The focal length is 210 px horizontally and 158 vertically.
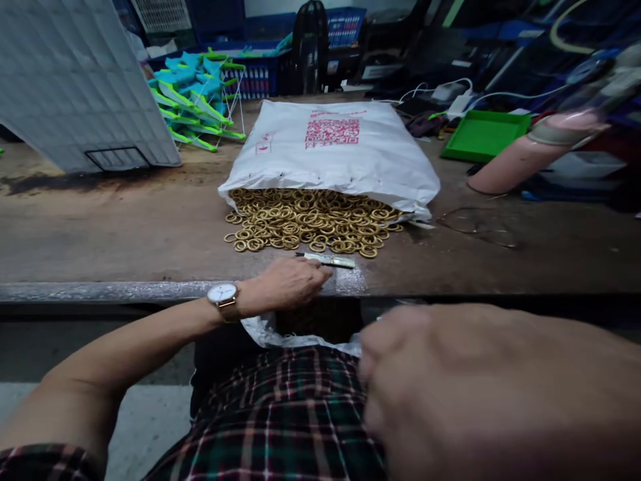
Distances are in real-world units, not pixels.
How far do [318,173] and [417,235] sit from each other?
25.6 centimetres

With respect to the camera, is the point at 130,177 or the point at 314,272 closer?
the point at 314,272

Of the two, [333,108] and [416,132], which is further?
[333,108]

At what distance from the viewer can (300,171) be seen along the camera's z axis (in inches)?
16.02

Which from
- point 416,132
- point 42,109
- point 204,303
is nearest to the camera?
point 204,303

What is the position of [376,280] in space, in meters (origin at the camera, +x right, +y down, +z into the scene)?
(0.089, 0.091, 0.405)

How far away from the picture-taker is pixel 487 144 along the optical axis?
2.409 feet

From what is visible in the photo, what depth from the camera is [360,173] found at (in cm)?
43.4

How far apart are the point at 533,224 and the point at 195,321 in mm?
671

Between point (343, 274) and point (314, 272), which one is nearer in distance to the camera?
point (314, 272)

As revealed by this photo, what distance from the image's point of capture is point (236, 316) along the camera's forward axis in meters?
0.20

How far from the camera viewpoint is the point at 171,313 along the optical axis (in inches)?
7.05

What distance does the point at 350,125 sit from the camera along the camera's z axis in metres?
0.62

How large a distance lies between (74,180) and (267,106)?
0.79 metres

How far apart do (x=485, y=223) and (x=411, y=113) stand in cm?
63.5

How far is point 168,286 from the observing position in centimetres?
31.5

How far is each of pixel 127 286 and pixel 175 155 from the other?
490 millimetres

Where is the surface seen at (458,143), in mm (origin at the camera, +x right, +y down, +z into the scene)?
(350, -350, 693)

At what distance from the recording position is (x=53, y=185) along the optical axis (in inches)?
16.59

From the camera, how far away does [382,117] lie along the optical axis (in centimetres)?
80.3

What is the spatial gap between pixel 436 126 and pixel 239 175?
0.68 metres

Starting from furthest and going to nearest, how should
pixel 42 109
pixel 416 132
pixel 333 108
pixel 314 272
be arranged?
pixel 333 108, pixel 416 132, pixel 42 109, pixel 314 272

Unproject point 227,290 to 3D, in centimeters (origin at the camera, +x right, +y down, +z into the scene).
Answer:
(-10.0, 7.3, 20.7)
